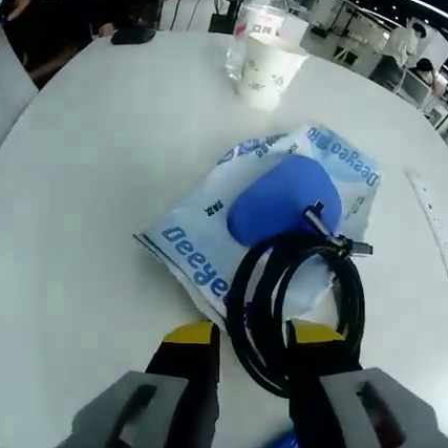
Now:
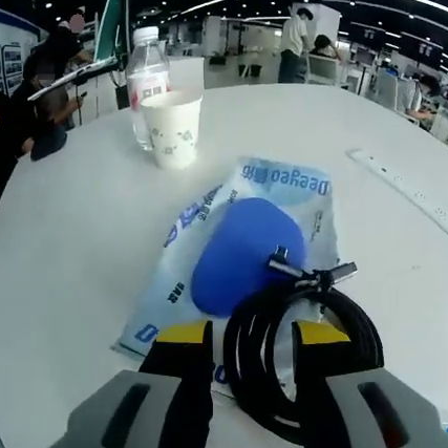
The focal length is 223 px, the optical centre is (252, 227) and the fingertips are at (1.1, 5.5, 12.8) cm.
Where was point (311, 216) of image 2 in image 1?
[353, 198]
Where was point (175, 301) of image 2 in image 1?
[211, 215]
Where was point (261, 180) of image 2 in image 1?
[322, 147]
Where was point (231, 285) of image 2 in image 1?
[264, 222]
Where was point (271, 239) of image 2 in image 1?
[313, 196]
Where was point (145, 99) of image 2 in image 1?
[253, 32]
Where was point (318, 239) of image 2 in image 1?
[352, 219]
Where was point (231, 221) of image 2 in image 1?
[284, 169]
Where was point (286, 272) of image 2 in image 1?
[317, 226]
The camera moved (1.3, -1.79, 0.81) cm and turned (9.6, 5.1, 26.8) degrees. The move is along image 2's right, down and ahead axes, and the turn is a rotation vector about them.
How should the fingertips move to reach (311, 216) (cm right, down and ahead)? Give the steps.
In image 1: (353, 198)
Lens distortion: too large to triangulate
Depth by eye ≈ 18.9 cm
Right of the camera = (x - centre x) * depth / focal length = (311 - 252) * 18.9 / 223 = 5.0 cm
Down from the camera = (y - centre y) * depth / focal length = (216 - 227) * 18.9 / 223 = -0.9 cm
From the fingertips = (right, down, depth) - fingertips = (5.0, -0.9, 18.9) - (1.1, 5.5, 12.8) = (3.9, -6.4, 6.1) cm
Would closing now pinch that exact spot? no
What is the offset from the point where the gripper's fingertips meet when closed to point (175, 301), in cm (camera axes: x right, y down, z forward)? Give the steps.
In image 1: (211, 215)
Lens distortion: too large to triangulate
Depth by eye ≈ 13.4 cm
Right of the camera ≈ -5.0 cm
Down from the camera ≈ 4.9 cm
From the fingertips = (right, down, depth) - fingertips = (-5.0, 4.9, 13.4) - (1.1, 5.5, 12.8) = (-6.1, -0.6, 0.6) cm
Would closing now pinch that exact spot? no
